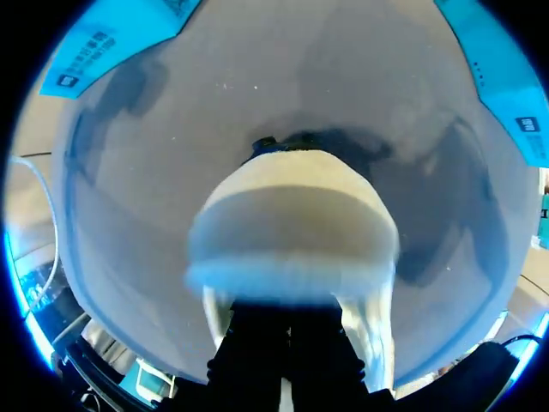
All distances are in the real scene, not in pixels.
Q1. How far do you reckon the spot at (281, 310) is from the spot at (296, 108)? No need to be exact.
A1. 135 mm

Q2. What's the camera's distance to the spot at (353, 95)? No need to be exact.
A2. 121 mm

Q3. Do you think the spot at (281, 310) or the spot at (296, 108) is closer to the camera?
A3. the spot at (281, 310)

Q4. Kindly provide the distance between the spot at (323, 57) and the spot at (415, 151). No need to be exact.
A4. 117 mm

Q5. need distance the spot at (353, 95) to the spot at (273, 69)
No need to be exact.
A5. 71 mm

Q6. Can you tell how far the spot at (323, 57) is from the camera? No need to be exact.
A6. 114 mm

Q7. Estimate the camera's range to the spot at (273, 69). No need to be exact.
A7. 118 mm

